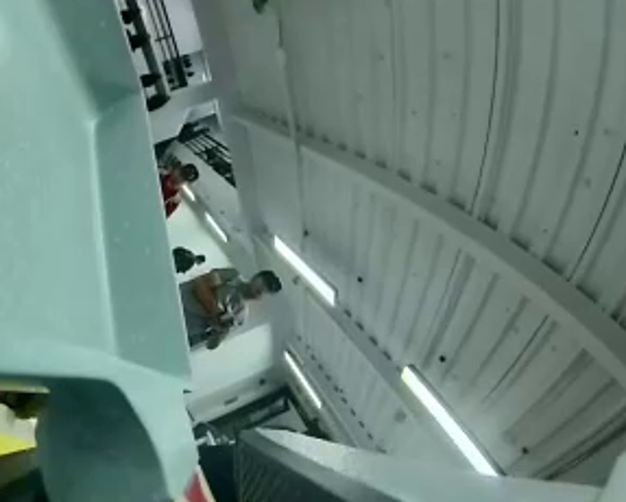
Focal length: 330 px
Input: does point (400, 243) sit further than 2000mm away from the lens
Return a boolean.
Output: true
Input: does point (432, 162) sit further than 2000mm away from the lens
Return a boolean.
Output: true
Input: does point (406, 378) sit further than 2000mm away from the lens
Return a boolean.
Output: true
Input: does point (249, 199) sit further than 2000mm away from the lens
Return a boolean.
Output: true
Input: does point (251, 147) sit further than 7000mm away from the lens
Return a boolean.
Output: false
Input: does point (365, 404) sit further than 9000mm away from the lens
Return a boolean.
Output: false
